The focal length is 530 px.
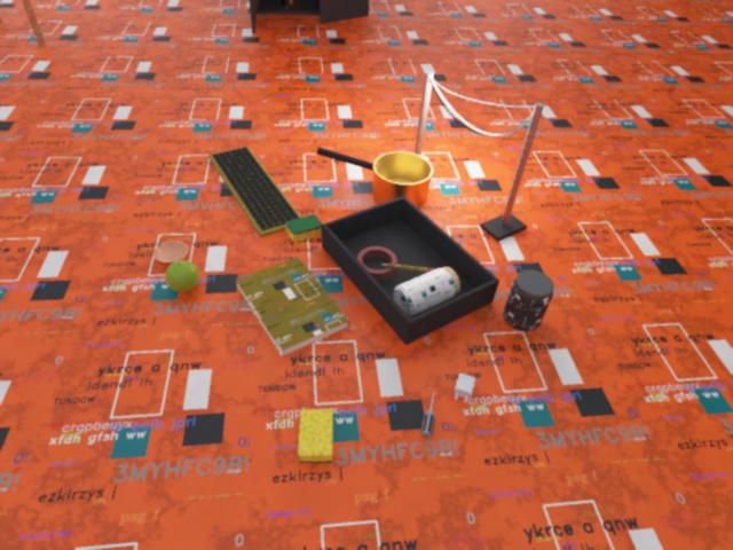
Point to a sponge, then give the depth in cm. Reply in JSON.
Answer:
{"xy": [304, 228], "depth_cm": 138.8}

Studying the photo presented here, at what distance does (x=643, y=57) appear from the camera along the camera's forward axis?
8.122 ft

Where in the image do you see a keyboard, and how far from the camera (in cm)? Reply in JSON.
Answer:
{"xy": [254, 190], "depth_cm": 152.2}

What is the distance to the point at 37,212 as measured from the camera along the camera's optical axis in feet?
4.678

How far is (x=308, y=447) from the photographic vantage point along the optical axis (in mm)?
948

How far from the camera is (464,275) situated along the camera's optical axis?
1319mm

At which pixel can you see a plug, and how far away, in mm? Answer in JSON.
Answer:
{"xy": [464, 386], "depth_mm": 1066}

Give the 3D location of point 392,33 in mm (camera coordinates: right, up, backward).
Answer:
(124, 1156, -2525)

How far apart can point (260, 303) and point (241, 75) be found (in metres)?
1.280

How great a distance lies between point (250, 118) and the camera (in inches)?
73.19

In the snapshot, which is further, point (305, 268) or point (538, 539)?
point (305, 268)

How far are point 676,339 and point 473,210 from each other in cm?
61.7

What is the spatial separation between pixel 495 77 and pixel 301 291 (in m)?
1.493

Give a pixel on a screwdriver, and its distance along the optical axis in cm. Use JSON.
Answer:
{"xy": [428, 422], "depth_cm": 100.6}

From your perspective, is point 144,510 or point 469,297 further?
point 469,297

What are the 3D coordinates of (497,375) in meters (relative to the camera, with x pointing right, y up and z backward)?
(0.279, -0.213, -1.121)

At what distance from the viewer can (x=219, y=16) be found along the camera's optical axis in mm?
2567

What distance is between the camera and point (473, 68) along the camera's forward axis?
2.283 m

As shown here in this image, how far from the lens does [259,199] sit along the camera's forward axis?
1.492m

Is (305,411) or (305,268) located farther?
(305,268)

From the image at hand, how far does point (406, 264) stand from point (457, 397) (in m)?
0.408
